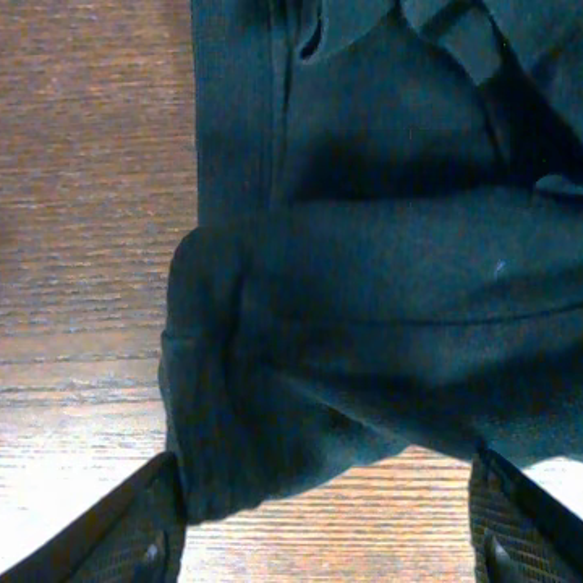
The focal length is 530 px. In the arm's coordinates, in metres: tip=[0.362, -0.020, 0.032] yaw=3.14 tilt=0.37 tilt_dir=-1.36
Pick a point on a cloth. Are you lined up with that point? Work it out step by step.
Cloth: at (442, 300)
Spot straight below the gripper: (337, 418)
Gap right in the picture: about 0.025 m
Gap up in the picture: about 0.030 m
Picture right, in the arm's axes = (cos(yaw), sin(yaw)) = (cos(3.14), sin(3.14)) = (-1.000, 0.002)
Picture up, in the arm's axes = (-sin(yaw), cos(yaw)) = (-0.002, -1.000)
Move = gap right * picture right + gap up * picture up = 0.025 * (-1.000, 0.002) + 0.030 * (-0.002, -1.000) = (-0.025, -0.030) m
New position = tip + move = (0.362, -0.020) + (-0.025, -0.030) = (0.337, -0.050) m
Distance to move = sqrt((-0.025)^2 + (-0.030)^2) = 0.039 m
Lined up (within 0.02 m)? 0.039 >= 0.02, so no
